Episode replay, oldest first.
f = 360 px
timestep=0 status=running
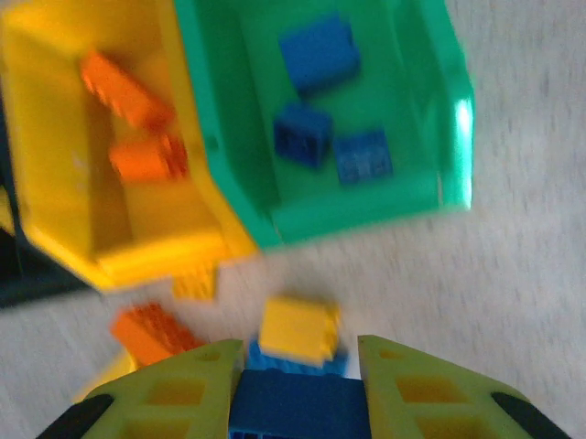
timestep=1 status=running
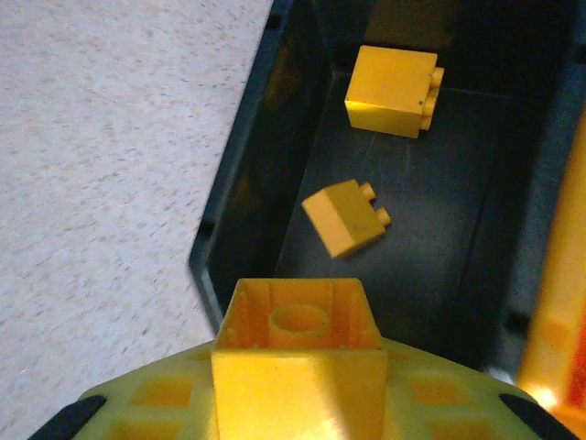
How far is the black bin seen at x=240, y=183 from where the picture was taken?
Around 147mm.
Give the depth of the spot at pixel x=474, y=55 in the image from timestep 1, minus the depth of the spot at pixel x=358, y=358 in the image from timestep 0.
88mm.
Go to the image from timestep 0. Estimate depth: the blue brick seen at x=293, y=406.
Around 73mm.
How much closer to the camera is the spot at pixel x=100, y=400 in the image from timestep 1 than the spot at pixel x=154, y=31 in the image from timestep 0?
186mm.
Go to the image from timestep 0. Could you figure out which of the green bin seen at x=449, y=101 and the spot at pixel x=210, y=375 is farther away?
The green bin seen at x=449, y=101.
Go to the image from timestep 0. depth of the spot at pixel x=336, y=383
Around 76mm.
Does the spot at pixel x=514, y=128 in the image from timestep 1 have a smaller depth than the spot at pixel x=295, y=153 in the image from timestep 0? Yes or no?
Yes.
